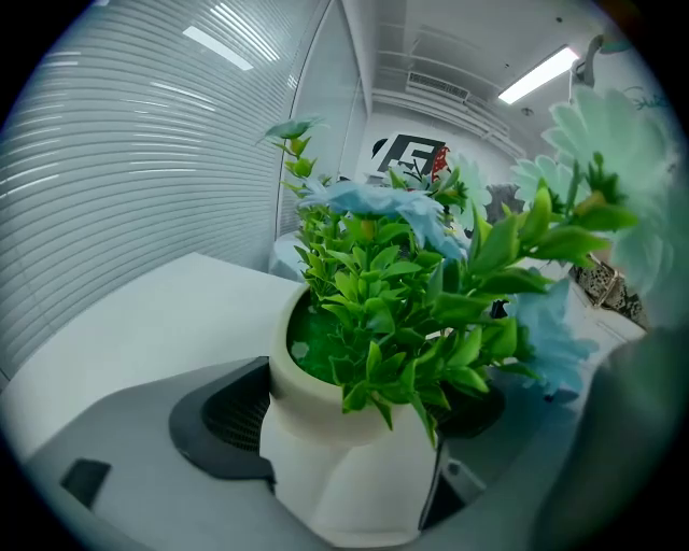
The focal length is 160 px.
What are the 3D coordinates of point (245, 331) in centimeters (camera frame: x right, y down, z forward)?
(-13.0, 7.2, 18.9)

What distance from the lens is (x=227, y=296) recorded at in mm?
238

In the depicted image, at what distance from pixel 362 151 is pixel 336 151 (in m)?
1.375

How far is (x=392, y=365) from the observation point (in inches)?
2.64

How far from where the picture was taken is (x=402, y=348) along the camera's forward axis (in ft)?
0.239

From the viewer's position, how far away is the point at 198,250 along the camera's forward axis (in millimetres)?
420

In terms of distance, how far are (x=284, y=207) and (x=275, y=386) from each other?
0.934m

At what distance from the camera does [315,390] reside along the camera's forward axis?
7.0 cm

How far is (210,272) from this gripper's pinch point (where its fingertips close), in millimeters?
342

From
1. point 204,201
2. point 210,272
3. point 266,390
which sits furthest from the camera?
point 204,201

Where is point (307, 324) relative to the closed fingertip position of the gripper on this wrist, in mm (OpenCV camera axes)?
(-34, -20, 1)

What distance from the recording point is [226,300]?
22.9cm

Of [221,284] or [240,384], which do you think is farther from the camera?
[221,284]

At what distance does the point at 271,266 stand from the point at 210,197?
1.035 feet

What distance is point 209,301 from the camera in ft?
0.706

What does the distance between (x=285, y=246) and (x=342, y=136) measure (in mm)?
1469

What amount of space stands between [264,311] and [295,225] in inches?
35.67

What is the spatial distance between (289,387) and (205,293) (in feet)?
0.859

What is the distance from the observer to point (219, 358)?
0.145m

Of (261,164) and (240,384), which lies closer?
(240,384)

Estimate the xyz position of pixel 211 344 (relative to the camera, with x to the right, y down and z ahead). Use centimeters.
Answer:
(-16.0, 8.1, 15.6)

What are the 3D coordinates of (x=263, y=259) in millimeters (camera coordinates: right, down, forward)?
(-427, -93, 799)

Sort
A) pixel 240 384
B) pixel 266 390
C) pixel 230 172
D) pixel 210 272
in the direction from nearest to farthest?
pixel 240 384
pixel 266 390
pixel 210 272
pixel 230 172

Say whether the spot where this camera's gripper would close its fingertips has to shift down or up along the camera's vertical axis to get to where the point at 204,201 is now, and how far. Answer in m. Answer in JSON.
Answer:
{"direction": "up", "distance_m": 0.290}

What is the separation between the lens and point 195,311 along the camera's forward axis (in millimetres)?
189

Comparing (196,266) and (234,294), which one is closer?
(234,294)

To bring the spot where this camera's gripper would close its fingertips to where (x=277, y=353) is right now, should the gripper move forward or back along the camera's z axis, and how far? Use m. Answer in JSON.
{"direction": "back", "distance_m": 0.024}
